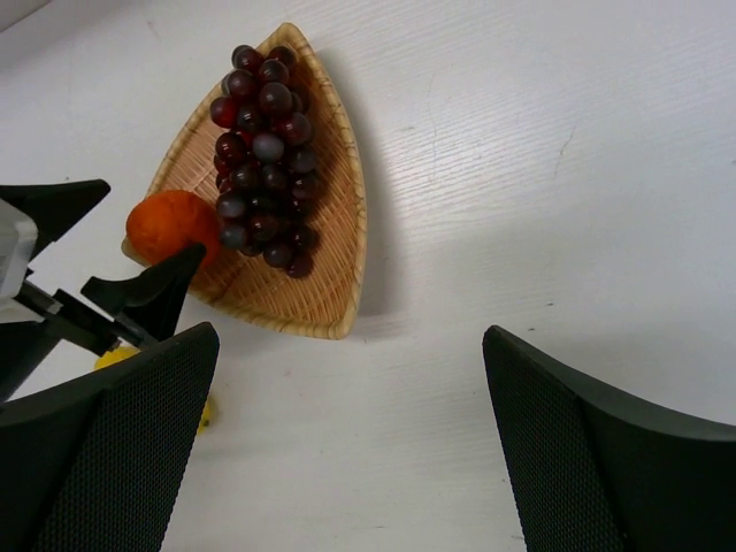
Seen from the camera, the bowl at (345, 230) lies at a depth of 32.9 centimetres.
Between the spot at pixel (150, 528) and the orange at (167, 224), the one that comes first in depth is the spot at pixel (150, 528).
In the depth comparison of the spot at pixel (44, 124) and the spot at pixel (294, 298), the closer one is the spot at pixel (294, 298).
The spot at pixel (573, 229) appears at a camera distance of 30.4 centimetres.
From the orange at (167, 224) to the bowl at (345, 230) it is 12.8 centimetres.
The scene depth at the spot at pixel (630, 229) is 29.3 centimetres.
